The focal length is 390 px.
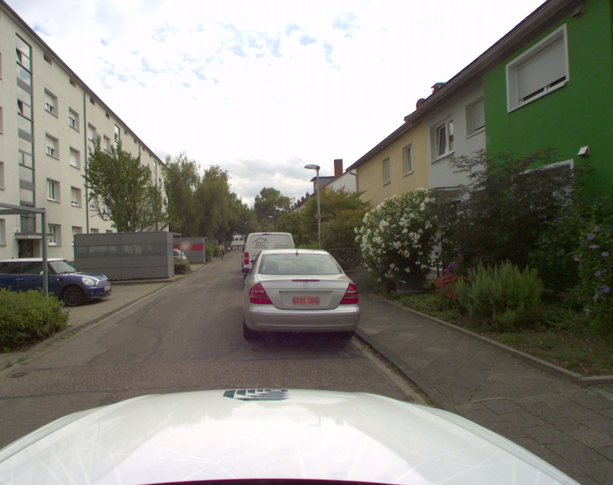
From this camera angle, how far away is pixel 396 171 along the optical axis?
18.8 meters

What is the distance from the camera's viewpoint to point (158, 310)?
30.3 feet

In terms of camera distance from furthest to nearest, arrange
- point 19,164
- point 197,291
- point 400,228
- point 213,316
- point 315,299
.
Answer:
point 19,164, point 197,291, point 400,228, point 213,316, point 315,299

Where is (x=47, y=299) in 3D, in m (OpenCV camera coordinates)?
(-4.82, 1.04, 6.69)

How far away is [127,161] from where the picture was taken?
21.0 metres

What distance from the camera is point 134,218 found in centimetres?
2240

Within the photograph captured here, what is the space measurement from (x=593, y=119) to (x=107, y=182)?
22077 millimetres

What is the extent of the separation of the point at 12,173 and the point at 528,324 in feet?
74.8

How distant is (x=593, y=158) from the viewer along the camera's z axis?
814 cm

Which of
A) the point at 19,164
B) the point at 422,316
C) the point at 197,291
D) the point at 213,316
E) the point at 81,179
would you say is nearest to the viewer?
the point at 422,316

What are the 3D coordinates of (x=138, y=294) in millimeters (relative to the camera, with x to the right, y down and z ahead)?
(-5897, 1781, 13002)

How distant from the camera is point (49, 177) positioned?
74.0 ft

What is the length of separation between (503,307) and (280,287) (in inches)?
133

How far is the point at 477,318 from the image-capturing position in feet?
21.8

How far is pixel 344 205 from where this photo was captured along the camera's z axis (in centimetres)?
1898

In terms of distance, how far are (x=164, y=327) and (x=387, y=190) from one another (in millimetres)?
14934

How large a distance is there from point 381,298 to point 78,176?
26.0 metres

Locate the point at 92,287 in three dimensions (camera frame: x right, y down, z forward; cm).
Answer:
(-632, 131, 1080)

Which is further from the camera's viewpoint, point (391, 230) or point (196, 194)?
point (196, 194)

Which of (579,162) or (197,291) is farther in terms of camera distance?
(197,291)

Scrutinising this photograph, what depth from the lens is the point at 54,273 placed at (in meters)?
10.8

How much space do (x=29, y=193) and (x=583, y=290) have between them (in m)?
24.9

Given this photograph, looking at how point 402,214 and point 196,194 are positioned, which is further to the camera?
point 196,194
